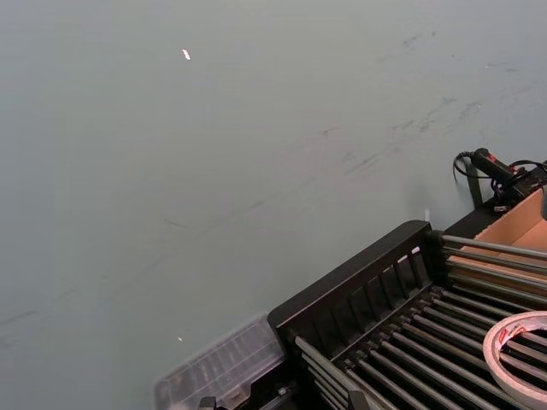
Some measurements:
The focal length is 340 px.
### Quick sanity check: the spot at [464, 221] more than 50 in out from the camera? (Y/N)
N.

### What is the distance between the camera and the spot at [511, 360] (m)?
Around 0.290 m.

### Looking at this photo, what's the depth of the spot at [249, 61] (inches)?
Around 15.1 in.

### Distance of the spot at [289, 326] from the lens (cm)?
Around 38.3 cm.

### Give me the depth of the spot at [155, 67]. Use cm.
Around 35.3 cm.

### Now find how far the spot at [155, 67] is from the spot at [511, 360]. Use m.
Around 0.436 m.

